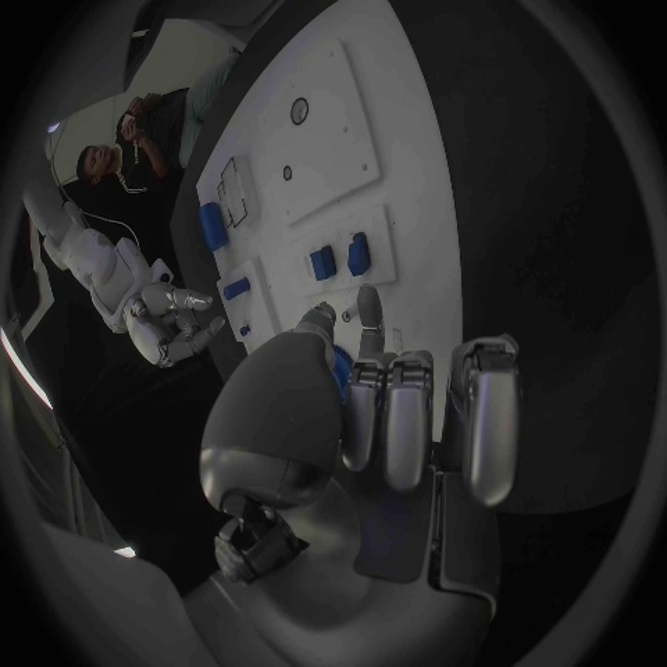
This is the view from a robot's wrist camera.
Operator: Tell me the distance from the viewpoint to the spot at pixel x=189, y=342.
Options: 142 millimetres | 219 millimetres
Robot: 219 millimetres
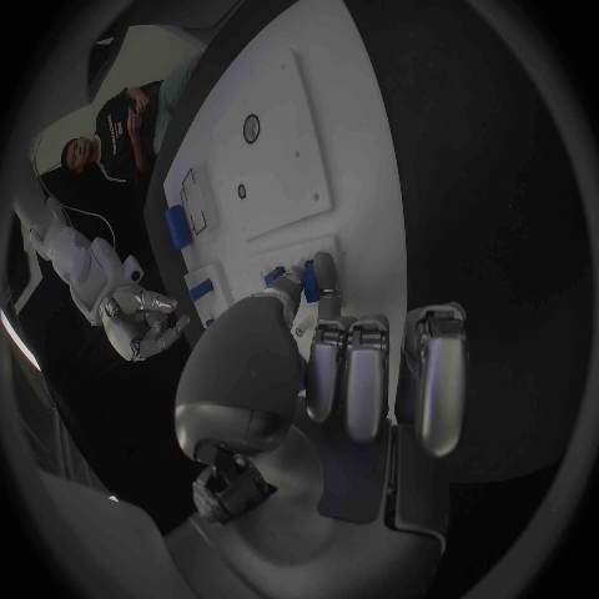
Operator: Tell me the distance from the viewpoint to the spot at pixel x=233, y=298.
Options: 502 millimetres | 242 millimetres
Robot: 242 millimetres
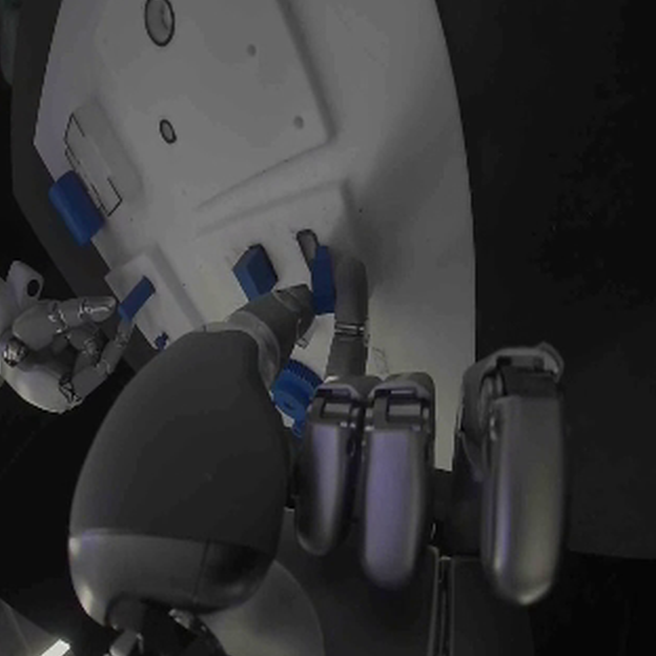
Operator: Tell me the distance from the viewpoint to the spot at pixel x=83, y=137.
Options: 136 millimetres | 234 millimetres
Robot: 136 millimetres
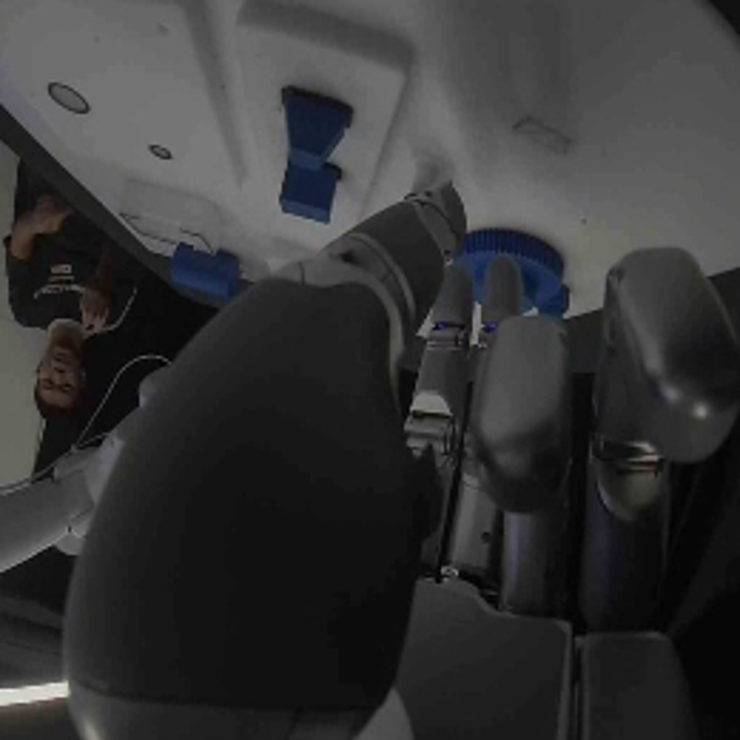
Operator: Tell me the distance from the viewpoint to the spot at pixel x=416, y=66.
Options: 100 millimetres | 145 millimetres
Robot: 100 millimetres
